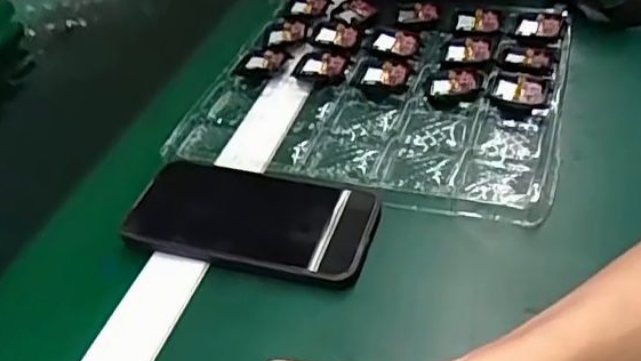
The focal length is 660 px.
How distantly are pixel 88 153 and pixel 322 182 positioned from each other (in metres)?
0.71

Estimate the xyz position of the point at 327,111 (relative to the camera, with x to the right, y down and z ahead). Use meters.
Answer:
(0.006, -0.056, 0.531)

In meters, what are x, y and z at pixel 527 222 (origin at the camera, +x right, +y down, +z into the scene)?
(0.134, 0.027, 0.419)

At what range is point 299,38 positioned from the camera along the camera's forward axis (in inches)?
24.03

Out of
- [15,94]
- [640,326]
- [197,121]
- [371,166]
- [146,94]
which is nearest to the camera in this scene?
[640,326]

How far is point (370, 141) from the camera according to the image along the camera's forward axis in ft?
1.63

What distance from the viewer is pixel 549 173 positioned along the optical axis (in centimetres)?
44.9

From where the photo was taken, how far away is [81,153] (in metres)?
1.06

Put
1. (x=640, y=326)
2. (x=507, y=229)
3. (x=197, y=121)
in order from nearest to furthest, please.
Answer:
(x=640, y=326)
(x=507, y=229)
(x=197, y=121)

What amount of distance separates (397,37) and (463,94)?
0.10 m

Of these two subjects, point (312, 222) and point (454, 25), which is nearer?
point (312, 222)

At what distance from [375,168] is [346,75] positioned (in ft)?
0.44

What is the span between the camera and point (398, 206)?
0.45 meters

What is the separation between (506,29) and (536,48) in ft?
0.14

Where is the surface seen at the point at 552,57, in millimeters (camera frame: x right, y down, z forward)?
(192, -102, 536)

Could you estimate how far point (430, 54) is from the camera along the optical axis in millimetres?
569

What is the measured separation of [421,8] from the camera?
0.60 meters

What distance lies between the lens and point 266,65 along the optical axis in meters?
0.58

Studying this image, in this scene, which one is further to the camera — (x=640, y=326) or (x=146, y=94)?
(x=146, y=94)

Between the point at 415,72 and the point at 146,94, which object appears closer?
the point at 415,72

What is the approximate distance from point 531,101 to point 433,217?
13.8 cm

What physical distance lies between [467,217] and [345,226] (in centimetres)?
8.2

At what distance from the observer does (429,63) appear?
55.7 centimetres
